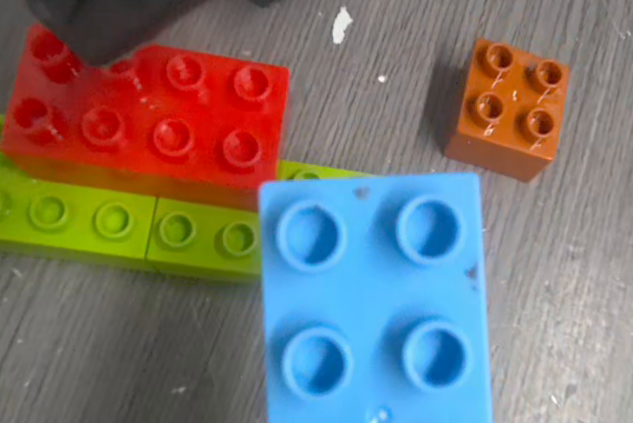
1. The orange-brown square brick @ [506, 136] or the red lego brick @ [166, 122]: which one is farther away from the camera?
The orange-brown square brick is more distant.
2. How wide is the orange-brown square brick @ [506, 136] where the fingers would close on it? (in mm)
Around 31 mm across.
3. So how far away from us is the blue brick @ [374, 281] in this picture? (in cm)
The depth is 7.8 cm.
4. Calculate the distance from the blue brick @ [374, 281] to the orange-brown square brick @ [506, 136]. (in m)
~0.114 m
